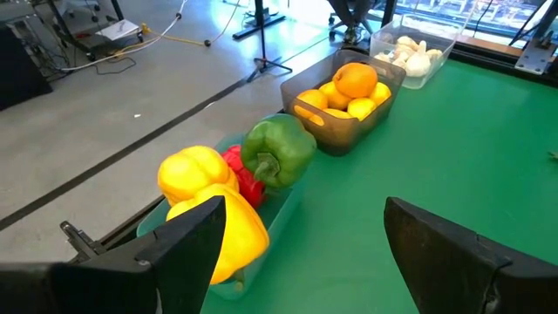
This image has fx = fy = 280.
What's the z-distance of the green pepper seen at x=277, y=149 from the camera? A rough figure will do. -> 29 cm.
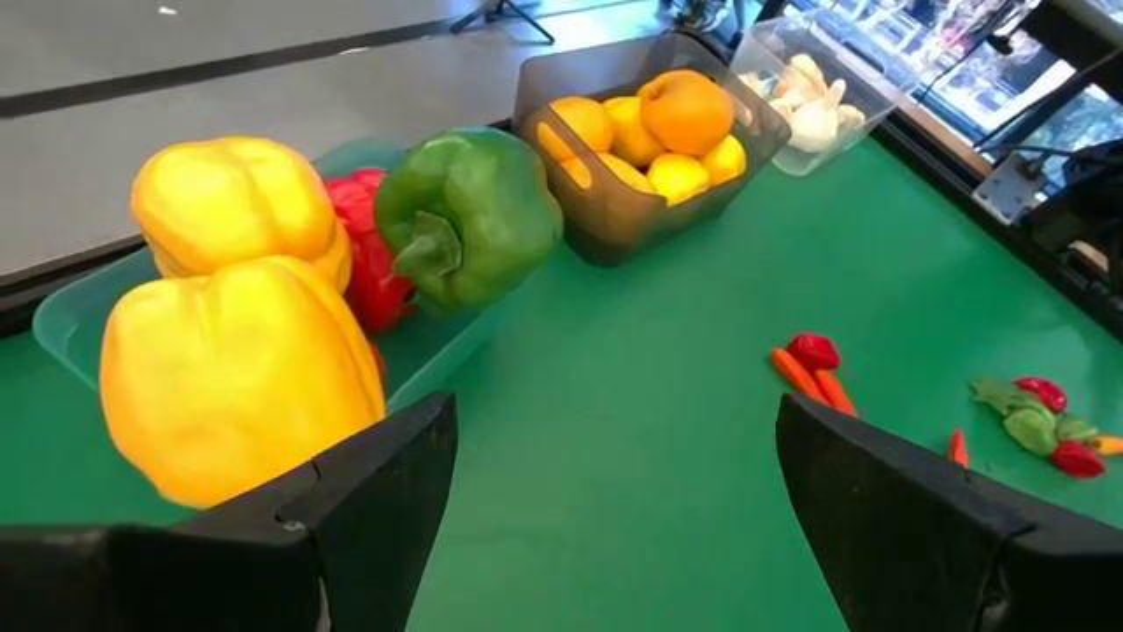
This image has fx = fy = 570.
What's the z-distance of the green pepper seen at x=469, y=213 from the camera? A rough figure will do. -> 23 cm.
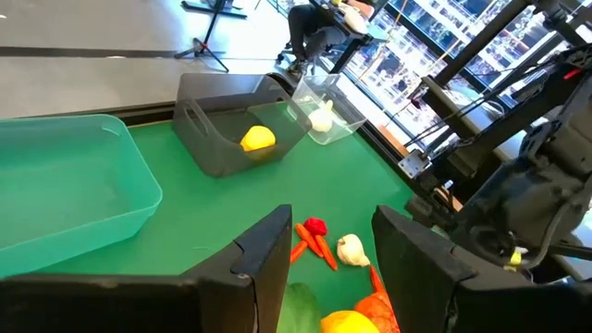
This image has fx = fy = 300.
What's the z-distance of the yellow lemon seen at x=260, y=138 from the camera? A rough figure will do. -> 46 cm.
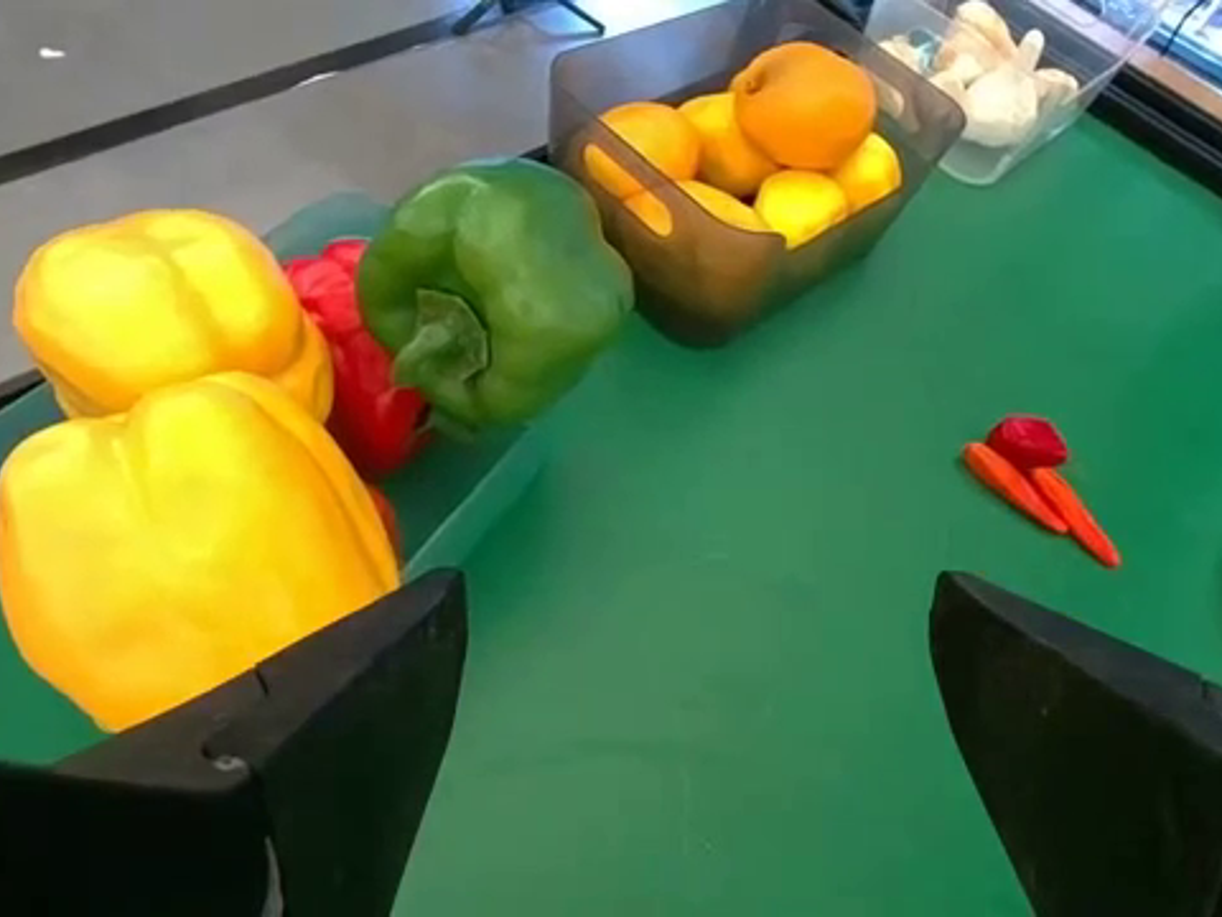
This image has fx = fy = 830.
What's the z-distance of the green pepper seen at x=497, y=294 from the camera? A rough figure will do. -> 23 cm.
